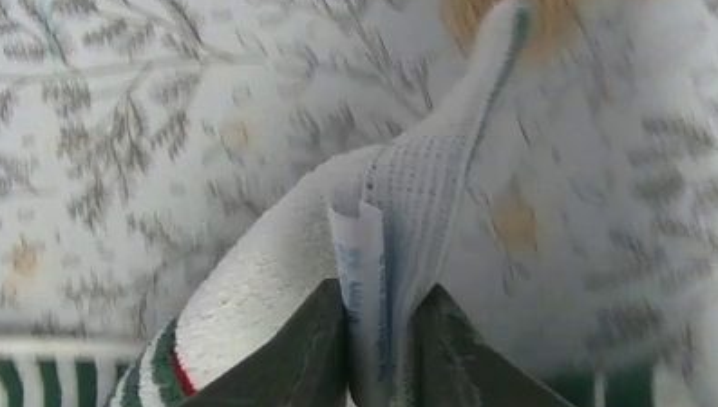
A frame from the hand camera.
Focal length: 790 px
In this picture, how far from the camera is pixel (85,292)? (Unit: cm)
28.4 cm, roughly.
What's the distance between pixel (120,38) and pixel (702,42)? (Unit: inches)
I'd say 7.2 in.
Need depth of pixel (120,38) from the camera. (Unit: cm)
The depth is 26.3 cm.
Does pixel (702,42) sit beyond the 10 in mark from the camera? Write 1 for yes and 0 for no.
0
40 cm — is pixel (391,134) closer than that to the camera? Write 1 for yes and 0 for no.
1
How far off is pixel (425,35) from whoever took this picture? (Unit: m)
Estimated at 0.238 m.
